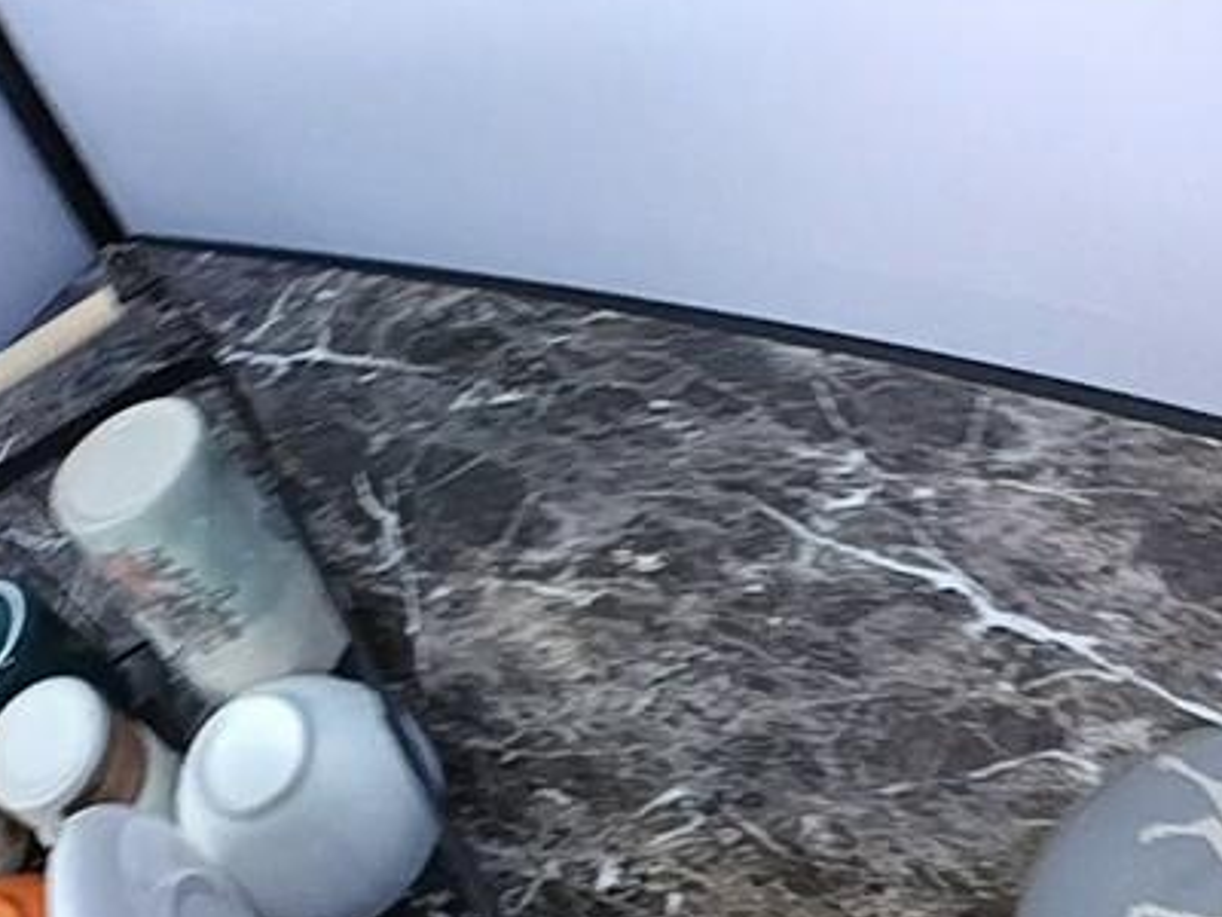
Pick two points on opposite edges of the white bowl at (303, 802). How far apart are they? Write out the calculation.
True span ≈ 10.6 cm
Opposite edges: (220, 708), (404, 892)
Span in the image = √((404 − 220)² + (892 − 708)²) = 260 px
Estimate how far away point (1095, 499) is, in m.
0.45
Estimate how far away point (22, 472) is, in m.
0.73
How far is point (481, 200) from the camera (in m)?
0.69
